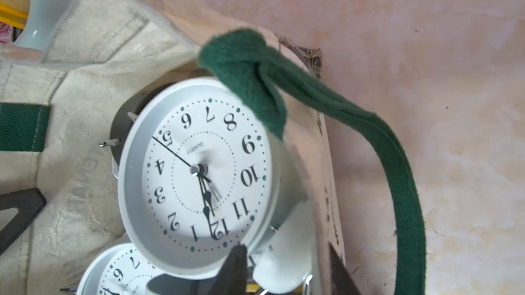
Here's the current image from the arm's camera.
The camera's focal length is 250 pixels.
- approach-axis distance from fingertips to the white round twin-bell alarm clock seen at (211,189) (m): 0.05
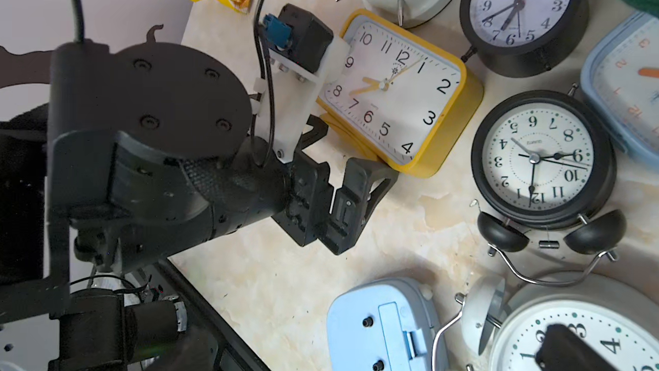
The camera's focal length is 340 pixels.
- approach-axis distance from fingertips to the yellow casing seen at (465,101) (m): 0.21
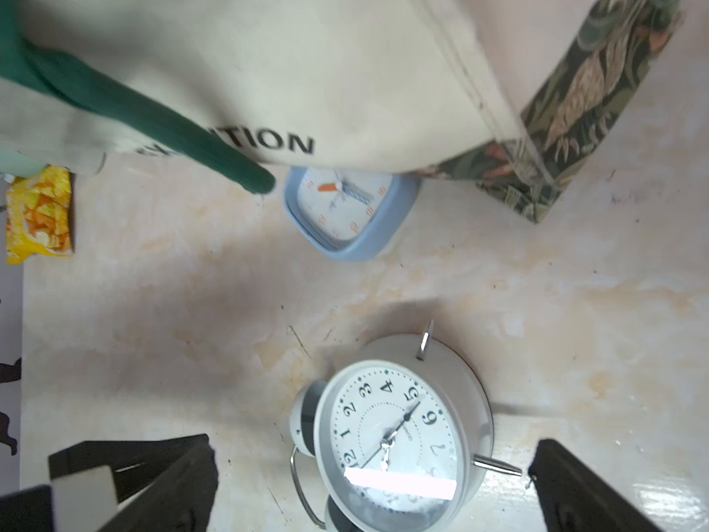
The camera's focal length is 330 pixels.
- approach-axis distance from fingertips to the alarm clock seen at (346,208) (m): 0.19
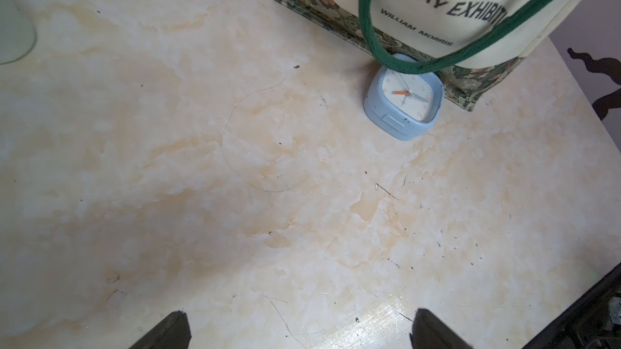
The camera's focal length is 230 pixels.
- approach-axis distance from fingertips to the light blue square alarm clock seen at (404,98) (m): 0.26
